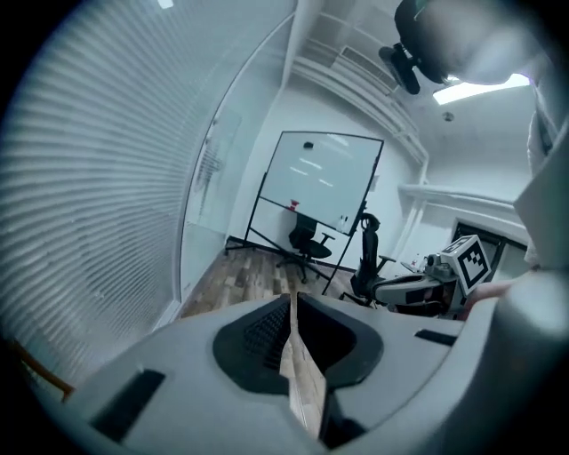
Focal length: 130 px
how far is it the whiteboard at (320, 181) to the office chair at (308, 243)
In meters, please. 0.875 m
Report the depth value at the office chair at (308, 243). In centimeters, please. 179.5 cm
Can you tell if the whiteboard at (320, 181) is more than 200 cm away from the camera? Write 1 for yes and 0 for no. 0
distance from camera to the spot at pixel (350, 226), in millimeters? 1061 mm
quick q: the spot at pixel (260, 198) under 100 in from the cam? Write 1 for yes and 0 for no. 1
